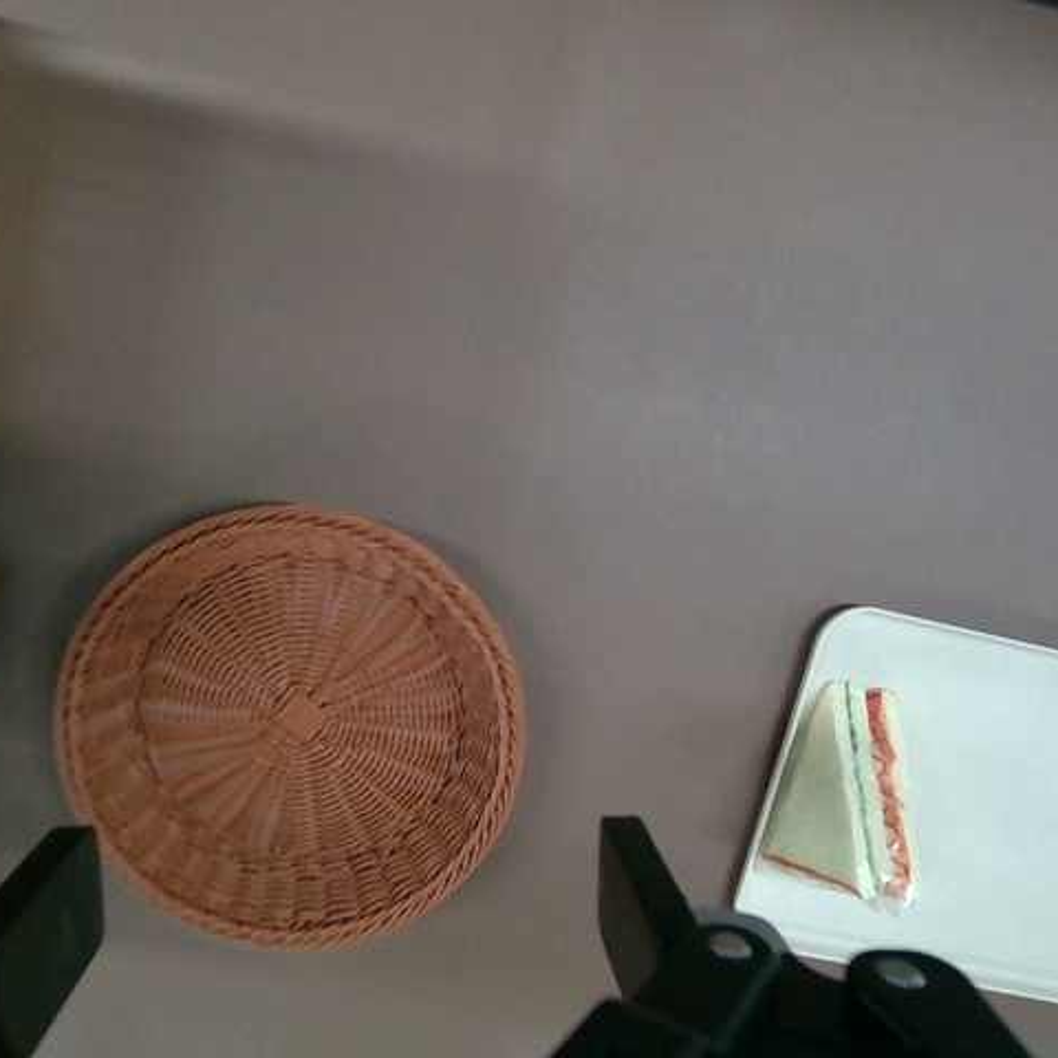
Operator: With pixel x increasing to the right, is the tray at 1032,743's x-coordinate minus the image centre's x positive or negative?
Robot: Positive.
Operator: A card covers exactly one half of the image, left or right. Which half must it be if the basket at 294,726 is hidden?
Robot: Left.
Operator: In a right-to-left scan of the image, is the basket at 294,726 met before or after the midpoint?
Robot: After.
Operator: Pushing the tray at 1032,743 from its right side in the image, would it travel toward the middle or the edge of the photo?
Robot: The middle.
